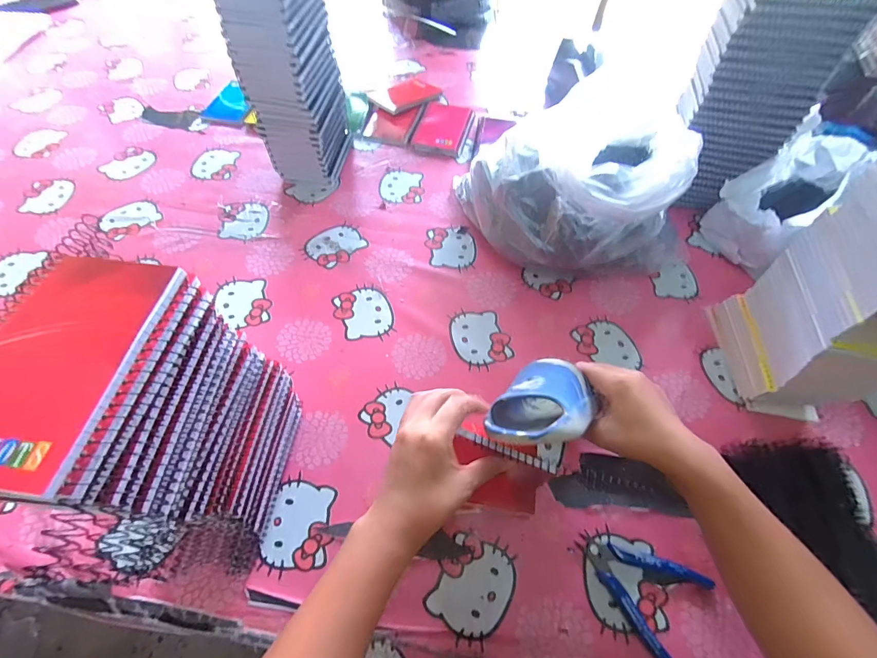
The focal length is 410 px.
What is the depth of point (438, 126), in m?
0.734
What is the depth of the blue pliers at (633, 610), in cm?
37.5
